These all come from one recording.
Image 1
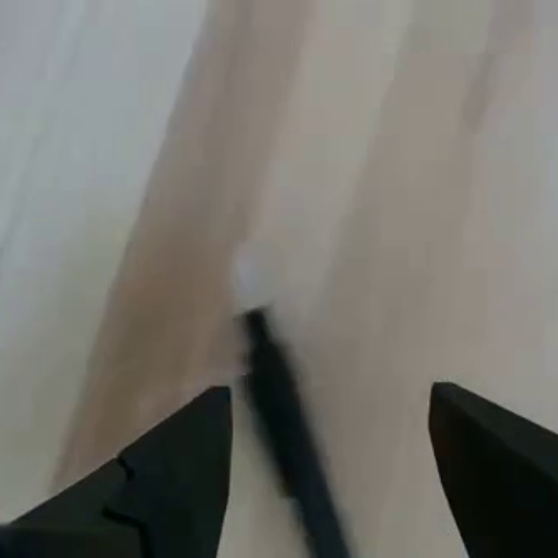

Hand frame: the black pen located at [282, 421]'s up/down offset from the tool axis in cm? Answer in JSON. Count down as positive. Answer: {"down_cm": 1.3}
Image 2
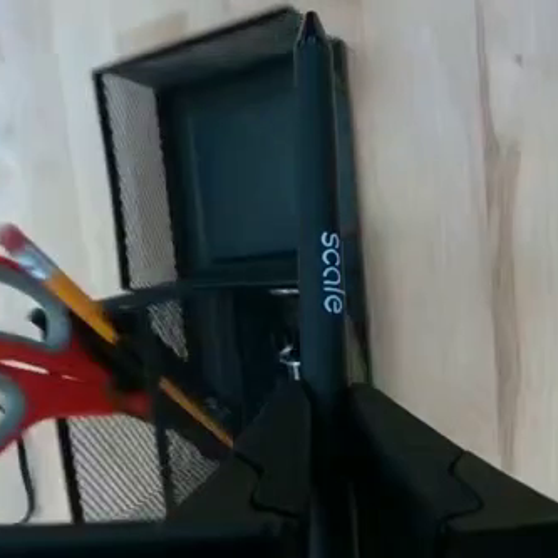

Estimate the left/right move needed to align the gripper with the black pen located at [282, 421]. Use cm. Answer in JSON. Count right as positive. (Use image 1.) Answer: {"right_cm": -0.9}
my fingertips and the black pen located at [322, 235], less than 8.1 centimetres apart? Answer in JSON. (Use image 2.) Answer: {"estimate": true}
